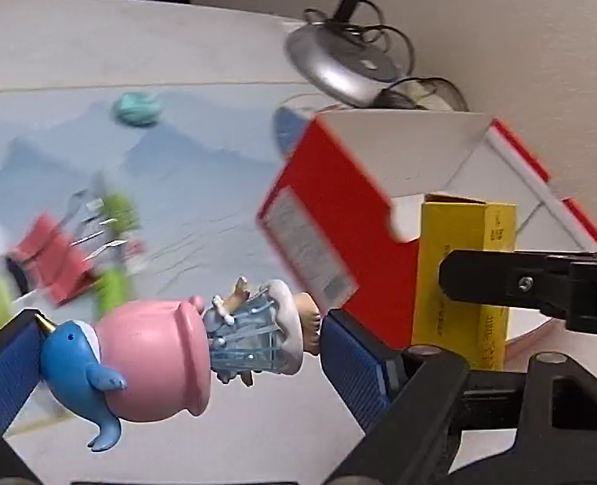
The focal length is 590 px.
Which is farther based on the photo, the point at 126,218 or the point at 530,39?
the point at 530,39

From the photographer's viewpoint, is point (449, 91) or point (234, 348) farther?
point (449, 91)

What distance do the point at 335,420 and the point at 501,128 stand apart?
1.199 feet

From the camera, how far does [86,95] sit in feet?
1.585

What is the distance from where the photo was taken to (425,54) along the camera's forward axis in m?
0.906

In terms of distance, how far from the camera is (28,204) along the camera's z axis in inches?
14.70

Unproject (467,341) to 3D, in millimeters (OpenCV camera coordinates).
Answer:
(62, 36, 206)

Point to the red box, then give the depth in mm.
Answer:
(336, 206), 408 mm

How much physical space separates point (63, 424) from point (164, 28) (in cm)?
48.5

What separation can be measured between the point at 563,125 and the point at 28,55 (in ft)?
2.287

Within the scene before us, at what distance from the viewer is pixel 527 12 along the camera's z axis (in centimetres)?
76.8

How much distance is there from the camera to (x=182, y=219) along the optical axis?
1.430ft

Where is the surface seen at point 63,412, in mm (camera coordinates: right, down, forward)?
(-123, 95, 291)

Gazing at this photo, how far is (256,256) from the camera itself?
0.447 m

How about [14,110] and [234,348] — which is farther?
[14,110]

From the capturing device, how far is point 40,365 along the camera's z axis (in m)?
0.126

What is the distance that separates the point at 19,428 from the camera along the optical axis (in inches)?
10.72

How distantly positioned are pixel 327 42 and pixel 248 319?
63.7 centimetres
